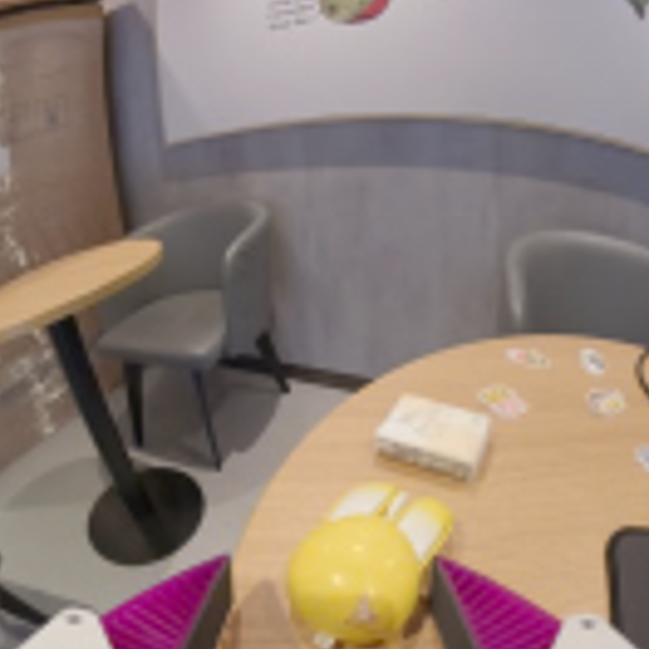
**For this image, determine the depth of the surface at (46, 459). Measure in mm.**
1474 mm

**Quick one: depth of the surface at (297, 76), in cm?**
123.2 cm

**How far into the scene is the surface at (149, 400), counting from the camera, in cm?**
178.0 cm

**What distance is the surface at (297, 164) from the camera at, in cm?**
142.0 cm

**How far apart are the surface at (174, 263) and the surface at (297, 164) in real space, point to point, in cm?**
62.5 cm

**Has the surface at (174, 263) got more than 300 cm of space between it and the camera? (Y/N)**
N

